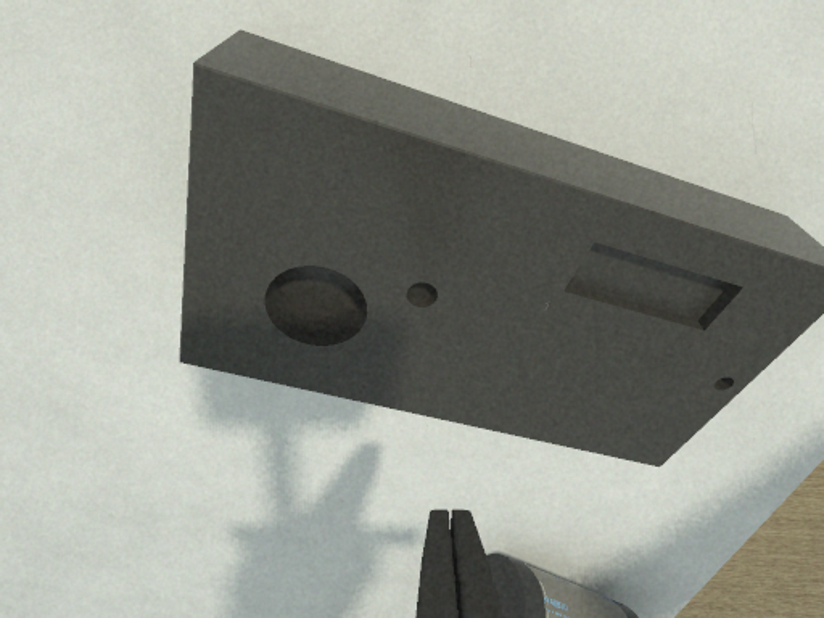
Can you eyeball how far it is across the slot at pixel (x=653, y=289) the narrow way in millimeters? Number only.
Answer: 17
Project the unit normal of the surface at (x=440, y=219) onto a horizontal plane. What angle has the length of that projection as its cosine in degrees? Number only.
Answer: 90
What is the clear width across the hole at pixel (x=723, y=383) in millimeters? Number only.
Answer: 6
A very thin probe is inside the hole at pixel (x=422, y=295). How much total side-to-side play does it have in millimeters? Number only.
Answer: 9
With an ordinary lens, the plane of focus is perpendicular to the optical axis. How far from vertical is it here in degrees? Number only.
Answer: 51
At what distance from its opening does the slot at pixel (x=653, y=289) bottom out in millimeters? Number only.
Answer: 5
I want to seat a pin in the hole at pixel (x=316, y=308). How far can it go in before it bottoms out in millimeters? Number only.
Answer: 16
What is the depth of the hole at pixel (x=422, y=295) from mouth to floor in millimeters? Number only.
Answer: 6
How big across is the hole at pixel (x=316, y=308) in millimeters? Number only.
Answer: 29
